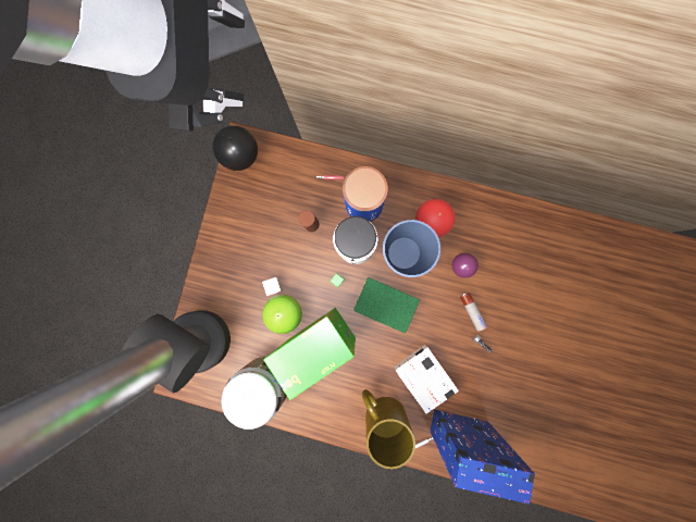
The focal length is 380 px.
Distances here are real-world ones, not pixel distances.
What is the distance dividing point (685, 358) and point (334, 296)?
0.603 metres

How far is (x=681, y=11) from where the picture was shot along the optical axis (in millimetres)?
450

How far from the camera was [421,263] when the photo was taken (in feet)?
2.043

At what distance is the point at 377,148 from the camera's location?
3.853 feet

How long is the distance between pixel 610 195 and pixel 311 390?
97.8cm

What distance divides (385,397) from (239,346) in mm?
268

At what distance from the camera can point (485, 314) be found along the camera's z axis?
2.142ft

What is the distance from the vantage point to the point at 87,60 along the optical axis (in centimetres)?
19.6

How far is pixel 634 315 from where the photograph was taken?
64.4cm

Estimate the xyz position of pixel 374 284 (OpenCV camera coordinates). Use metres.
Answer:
(0.045, 0.039, 0.638)

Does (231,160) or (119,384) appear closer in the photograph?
(119,384)

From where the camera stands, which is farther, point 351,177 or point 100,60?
point 351,177

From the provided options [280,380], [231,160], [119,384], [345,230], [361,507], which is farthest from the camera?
[361,507]

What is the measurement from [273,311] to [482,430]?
14.87 inches

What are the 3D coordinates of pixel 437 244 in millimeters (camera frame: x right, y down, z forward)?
(134, -25, 563)

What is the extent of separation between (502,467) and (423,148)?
0.838m

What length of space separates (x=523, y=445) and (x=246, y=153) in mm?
674

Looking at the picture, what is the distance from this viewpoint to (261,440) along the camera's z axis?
1.275m

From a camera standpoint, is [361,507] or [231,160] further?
[361,507]

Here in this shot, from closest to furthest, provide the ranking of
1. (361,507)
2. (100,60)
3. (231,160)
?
(100,60) < (231,160) < (361,507)

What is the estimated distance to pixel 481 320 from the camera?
2.084 feet

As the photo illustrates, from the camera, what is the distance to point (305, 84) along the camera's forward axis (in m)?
0.884

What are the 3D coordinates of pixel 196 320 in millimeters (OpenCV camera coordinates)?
(-255, 99, 634)
